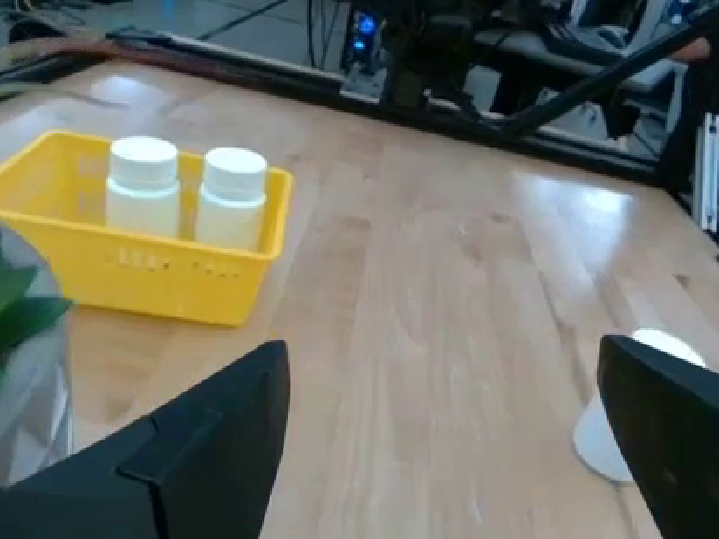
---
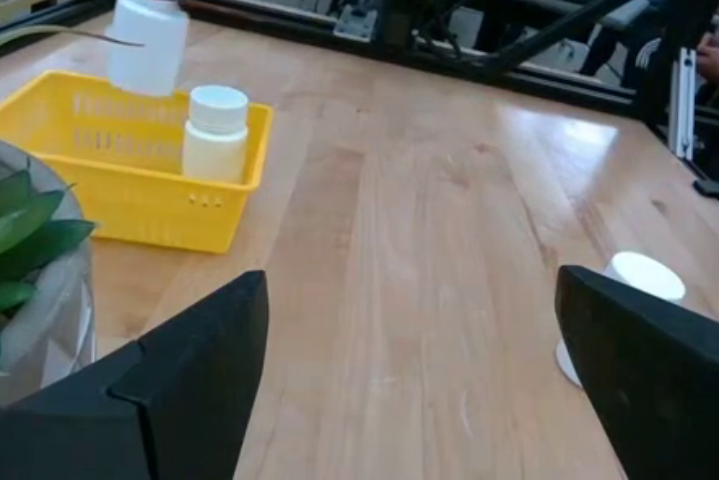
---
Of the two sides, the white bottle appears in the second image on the left.
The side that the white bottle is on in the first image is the left.
